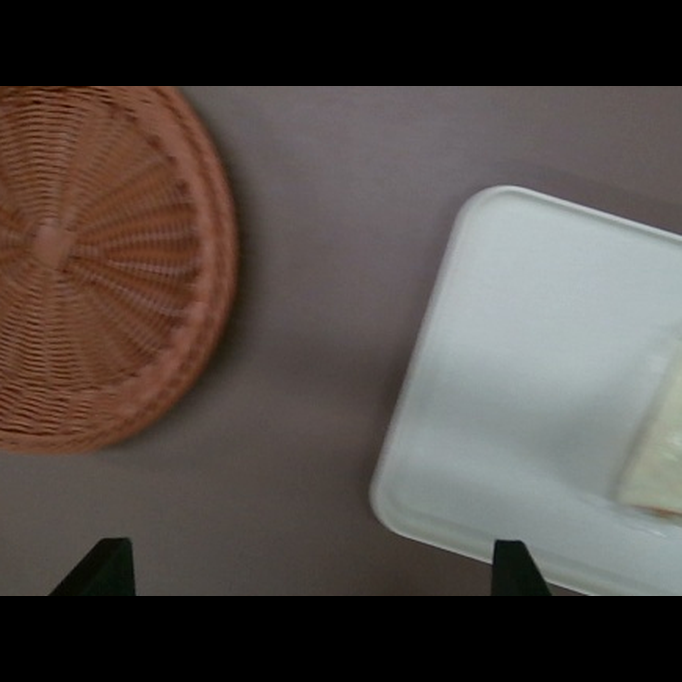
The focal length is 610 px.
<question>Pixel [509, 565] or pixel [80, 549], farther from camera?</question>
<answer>pixel [80, 549]</answer>
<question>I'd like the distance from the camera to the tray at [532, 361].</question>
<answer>42.7 cm</answer>
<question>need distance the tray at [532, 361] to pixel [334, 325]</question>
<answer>14.4 cm</answer>
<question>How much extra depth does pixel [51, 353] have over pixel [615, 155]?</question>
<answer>6.4 cm</answer>
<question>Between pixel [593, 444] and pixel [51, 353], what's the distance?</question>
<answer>40.8 cm</answer>
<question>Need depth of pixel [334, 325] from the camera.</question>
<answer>44.5 cm</answer>
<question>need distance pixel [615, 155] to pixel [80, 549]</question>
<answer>50.6 cm</answer>
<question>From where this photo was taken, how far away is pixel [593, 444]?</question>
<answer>42.9 cm</answer>
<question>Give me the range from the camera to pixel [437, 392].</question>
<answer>43.8 cm</answer>
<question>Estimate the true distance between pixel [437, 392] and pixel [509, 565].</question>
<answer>31.3 cm</answer>
